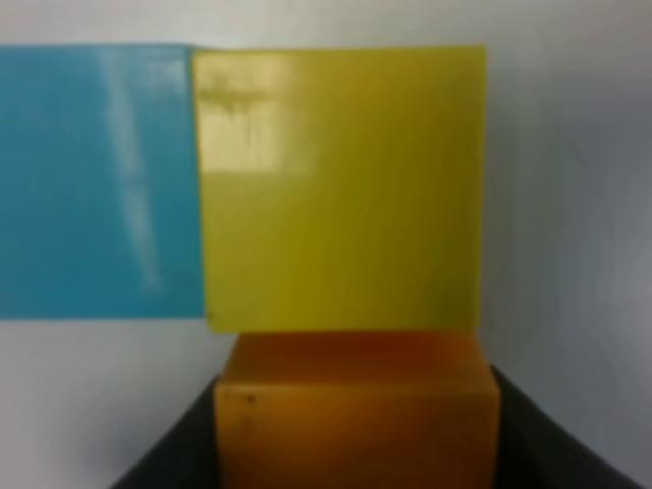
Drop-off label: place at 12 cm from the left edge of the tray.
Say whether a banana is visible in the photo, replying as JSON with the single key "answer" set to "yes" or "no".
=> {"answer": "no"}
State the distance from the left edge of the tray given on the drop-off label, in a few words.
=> 12 cm
For this image, determine the depth of the orange block at pixel <357, 422>. Answer in a sentence.
=> The distance between the lens and the orange block at pixel <357, 422> is 94 mm.
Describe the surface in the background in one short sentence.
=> It is a plain, pale grey surface with soft shadows.
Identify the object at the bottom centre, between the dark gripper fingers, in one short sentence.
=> It is an orange block.
